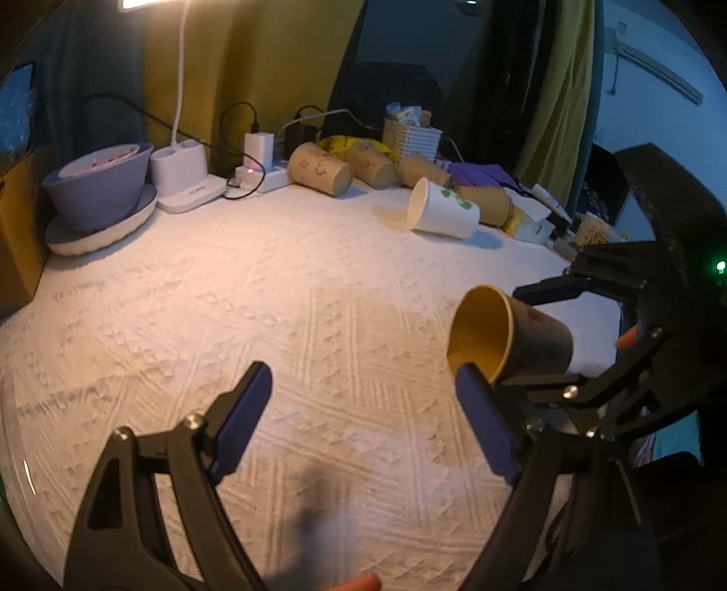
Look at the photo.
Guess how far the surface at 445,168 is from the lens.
The camera is 56.6 cm from the surface at 445,168.
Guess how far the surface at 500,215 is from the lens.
The camera is 39.5 cm from the surface at 500,215.
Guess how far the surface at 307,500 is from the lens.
The camera is 10.8 cm from the surface at 307,500.
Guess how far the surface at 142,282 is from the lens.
The camera is 19.0 cm from the surface at 142,282.
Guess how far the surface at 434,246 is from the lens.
The camera is 33.4 cm from the surface at 434,246.
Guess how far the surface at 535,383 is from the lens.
The camera is 12.4 cm from the surface at 535,383.
